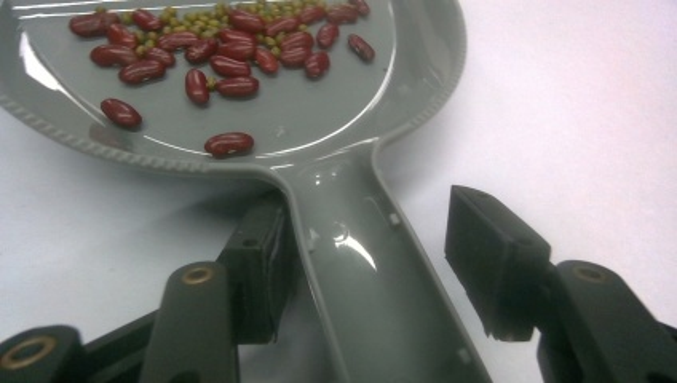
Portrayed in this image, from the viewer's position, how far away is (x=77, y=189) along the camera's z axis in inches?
4.43

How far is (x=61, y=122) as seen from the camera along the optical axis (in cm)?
11.0

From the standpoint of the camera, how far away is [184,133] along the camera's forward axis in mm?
128

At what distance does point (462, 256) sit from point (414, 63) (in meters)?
0.100

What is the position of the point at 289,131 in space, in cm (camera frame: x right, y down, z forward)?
(-1.8, -2.2, 12.9)

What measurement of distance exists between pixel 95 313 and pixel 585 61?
25.2cm

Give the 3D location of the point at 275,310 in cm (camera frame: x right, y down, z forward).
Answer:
(-1.4, 2.6, 7.5)

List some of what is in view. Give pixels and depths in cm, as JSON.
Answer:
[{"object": "dustpan", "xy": [264, 96], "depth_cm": 14.1}]

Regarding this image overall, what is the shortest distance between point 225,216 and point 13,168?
6.9cm

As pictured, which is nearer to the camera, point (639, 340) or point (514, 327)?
point (639, 340)

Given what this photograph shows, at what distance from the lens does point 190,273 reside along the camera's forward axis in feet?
0.212

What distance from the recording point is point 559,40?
0.197 meters

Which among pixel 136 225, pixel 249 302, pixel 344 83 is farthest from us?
pixel 344 83

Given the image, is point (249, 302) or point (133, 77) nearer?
point (249, 302)

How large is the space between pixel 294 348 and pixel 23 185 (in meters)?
0.100

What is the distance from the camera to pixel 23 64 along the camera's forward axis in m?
0.125

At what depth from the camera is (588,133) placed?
0.547ft

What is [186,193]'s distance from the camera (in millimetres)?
118
